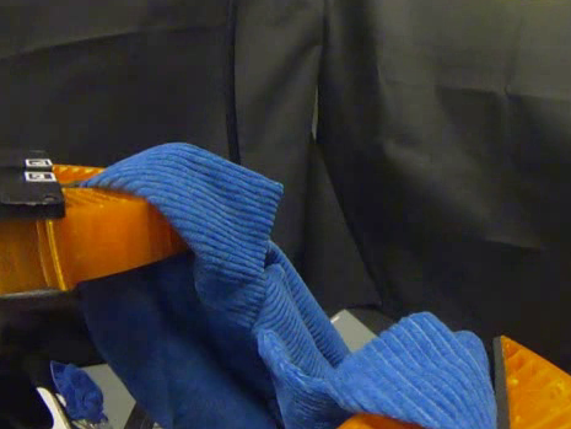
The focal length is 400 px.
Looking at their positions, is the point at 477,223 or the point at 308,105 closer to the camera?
the point at 477,223

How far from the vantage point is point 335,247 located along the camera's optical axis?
3.774 feet

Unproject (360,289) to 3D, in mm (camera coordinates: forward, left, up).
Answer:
(1149, -210, -252)

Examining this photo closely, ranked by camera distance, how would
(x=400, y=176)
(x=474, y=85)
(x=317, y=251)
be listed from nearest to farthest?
(x=474, y=85) → (x=400, y=176) → (x=317, y=251)

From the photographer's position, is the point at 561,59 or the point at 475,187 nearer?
the point at 561,59

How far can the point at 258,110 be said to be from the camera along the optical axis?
1001 millimetres

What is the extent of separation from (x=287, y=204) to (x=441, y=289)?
0.50 meters

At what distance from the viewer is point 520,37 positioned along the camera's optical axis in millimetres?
638

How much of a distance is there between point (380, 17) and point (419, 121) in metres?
0.34

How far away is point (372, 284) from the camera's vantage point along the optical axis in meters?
1.12

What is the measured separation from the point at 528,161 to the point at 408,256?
0.43 meters

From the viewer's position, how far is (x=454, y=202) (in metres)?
0.85

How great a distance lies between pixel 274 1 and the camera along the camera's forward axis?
90.9 centimetres

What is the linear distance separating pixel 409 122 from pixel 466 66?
0.21 m

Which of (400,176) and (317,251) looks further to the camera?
(317,251)

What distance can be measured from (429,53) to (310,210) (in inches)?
23.66

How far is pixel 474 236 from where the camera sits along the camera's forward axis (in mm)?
841

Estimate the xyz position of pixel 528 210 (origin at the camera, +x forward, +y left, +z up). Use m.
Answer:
(0.724, -0.514, 0.000)

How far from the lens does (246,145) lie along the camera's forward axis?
101.8 cm

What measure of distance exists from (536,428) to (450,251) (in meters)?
0.90

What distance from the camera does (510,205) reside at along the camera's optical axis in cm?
75.4

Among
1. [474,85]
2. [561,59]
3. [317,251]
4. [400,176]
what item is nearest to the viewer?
[561,59]

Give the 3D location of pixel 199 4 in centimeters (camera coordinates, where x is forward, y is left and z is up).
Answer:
(82.2, 26.9, 52.4)
